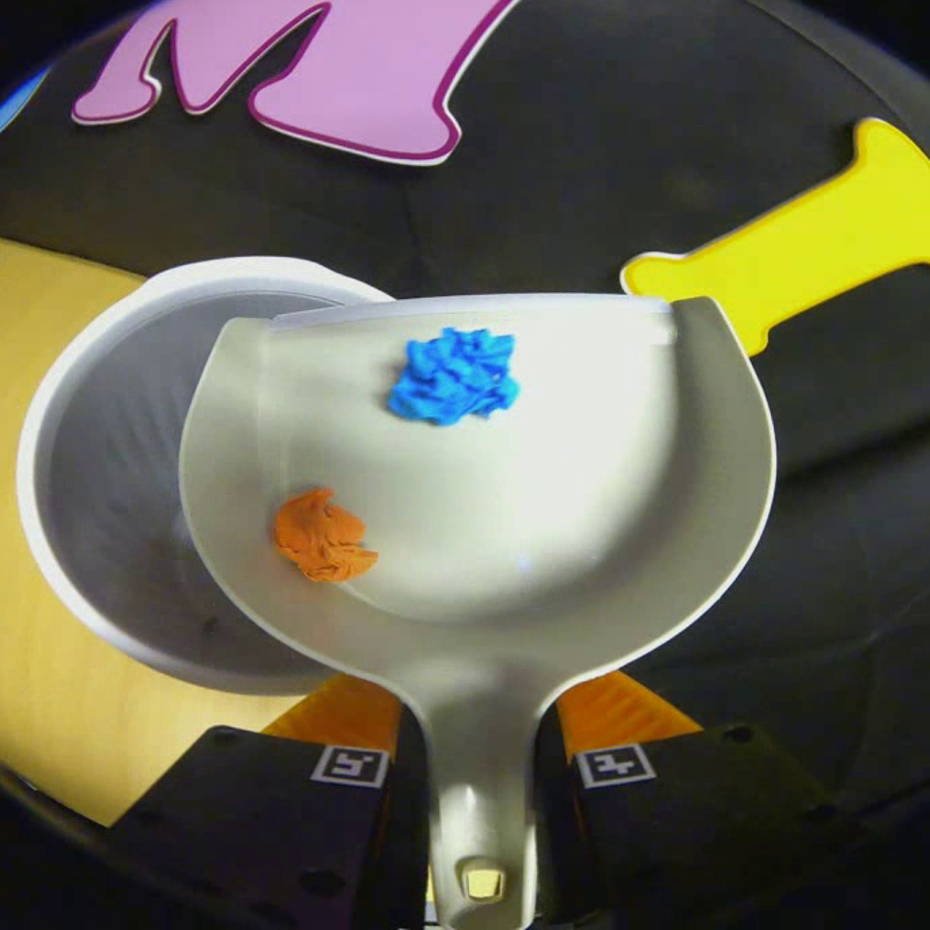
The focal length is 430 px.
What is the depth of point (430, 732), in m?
0.085
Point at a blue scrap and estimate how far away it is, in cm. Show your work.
Location: (454, 384)
Opposite edges: (401, 374), (511, 379)
Apparent size = sqrt((511 - 401)^2 + (379 - 374)^2) = 110 px
Actual size ≈ 4.3 cm
Distance from the camera = focal length * actual size / apparent size = 430 * 4.3 / 110 = 16.8 cm
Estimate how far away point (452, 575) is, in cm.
14.6
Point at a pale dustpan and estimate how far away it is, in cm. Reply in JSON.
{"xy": [563, 517], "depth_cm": 15.4}
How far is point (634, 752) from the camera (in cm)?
6.3
